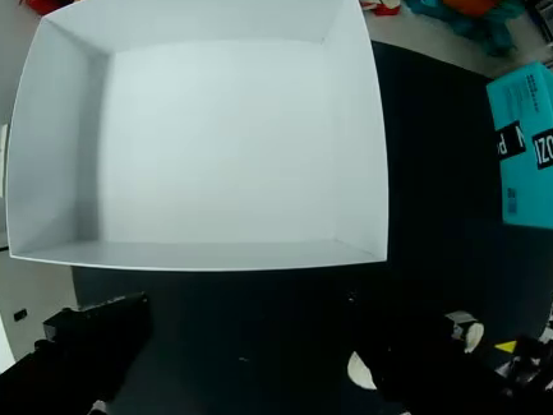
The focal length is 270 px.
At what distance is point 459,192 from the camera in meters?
0.384

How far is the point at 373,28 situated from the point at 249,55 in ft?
4.055

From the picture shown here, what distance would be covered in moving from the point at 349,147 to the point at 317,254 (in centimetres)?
12.4

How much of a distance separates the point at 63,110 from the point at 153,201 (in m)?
0.188

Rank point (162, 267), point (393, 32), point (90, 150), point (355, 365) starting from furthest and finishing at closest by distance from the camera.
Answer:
point (393, 32)
point (355, 365)
point (90, 150)
point (162, 267)

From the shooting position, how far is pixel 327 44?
0.325m

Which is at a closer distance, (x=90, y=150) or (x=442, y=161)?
(x=90, y=150)

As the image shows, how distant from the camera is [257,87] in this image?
33.9cm

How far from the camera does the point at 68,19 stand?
7.85 inches

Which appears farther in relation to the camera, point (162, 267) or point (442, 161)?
point (442, 161)

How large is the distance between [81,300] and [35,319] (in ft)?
1.833

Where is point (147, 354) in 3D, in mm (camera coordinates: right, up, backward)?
(-188, -224, -329)

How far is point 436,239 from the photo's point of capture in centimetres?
37.9

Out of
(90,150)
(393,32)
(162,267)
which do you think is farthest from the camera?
(393,32)

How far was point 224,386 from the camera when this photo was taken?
344mm

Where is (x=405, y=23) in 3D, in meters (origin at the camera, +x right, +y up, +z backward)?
(0.794, 1.060, -1.179)

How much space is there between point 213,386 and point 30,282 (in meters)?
0.720

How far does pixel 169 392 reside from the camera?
0.334 metres

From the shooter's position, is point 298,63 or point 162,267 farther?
point 298,63

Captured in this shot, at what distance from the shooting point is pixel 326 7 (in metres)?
0.258

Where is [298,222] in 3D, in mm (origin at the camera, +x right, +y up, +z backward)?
(28, -20, -350)

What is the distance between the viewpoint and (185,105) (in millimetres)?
328

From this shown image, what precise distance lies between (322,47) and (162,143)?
10.61 inches
